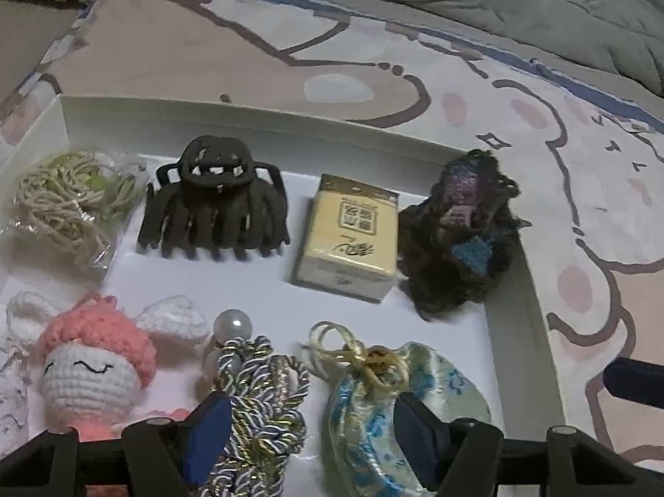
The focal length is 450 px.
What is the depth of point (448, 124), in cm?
38.2
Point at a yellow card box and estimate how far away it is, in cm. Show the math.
Position in the image: (349, 237)
Opposite edges: (305, 227), (396, 250)
Apparent size = sqrt((396 - 305)^2 + (250 - 227)^2) = 94 px
Actual size: about 5.5 cm
Distance = focal length * actual size / apparent size = 450 * 5.5 / 94 = 26.3 cm
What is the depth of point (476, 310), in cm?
28.0
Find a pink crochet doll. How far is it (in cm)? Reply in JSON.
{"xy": [98, 369], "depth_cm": 16.4}
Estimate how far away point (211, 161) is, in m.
0.240
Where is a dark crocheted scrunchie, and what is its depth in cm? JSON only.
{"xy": [463, 230], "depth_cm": 25.0}
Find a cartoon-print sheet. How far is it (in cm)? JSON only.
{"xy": [646, 194], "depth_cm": 41.7}
